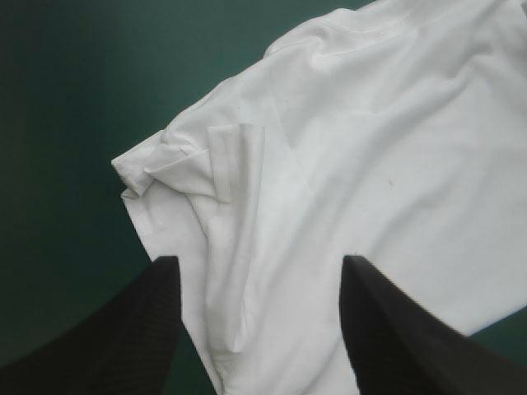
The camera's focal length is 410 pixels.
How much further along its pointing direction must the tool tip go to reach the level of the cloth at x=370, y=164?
25.0 centimeters

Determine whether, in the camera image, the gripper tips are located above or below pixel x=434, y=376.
above

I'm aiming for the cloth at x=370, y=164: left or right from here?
right

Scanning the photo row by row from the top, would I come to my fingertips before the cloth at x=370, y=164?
no

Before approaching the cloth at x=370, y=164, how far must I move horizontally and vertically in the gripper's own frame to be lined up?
10.2 centimeters right, 4.9 centimeters down

